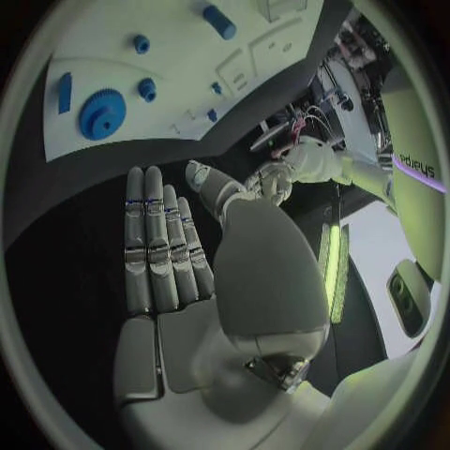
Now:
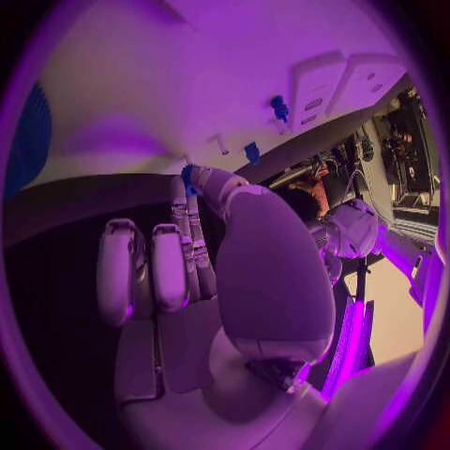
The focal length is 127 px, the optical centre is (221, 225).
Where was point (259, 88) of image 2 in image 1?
[202, 84]
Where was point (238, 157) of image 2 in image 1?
[205, 120]
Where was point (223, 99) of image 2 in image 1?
[187, 94]
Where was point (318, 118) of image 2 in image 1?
[252, 82]
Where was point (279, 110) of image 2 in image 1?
[217, 89]
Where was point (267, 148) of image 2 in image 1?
[225, 110]
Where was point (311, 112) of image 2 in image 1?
[241, 81]
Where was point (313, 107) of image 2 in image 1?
[240, 78]
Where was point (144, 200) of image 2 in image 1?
[148, 161]
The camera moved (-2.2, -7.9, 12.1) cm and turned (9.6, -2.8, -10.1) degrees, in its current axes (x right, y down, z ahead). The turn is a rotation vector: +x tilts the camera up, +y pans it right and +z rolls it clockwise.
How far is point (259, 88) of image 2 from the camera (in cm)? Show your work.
Same point in image 1: (202, 84)
Lens distortion: too large to triangulate
Depth ≈ 7.7 cm
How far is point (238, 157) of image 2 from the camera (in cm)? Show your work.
Same point in image 1: (205, 120)
Lens distortion: too large to triangulate
Depth ≈ 20.4 cm
